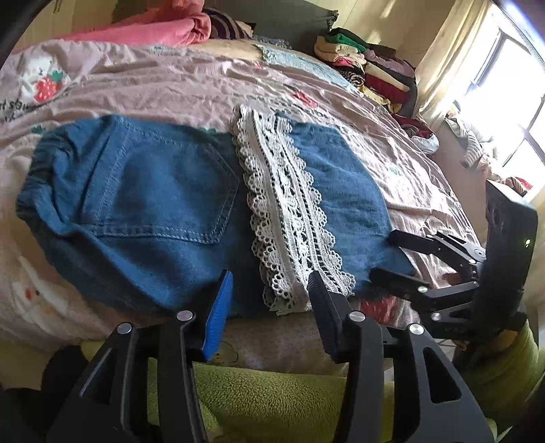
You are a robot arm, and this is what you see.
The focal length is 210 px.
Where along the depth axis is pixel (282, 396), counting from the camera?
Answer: 85 millimeters.
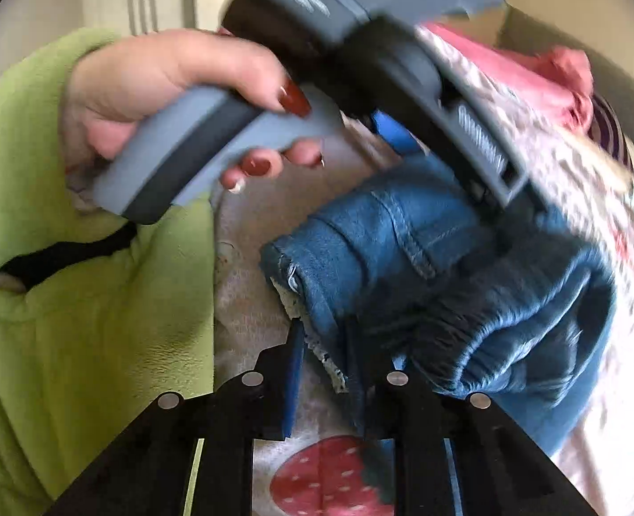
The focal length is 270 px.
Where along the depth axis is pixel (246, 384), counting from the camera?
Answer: 72 millimeters.
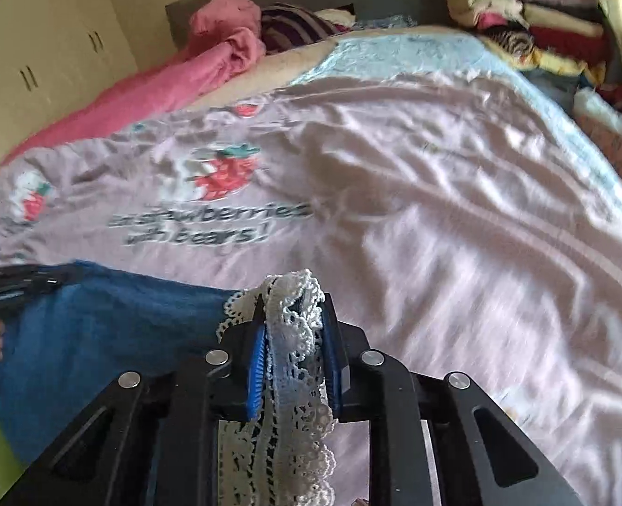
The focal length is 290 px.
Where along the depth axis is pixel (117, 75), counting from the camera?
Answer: 1898 millimeters.
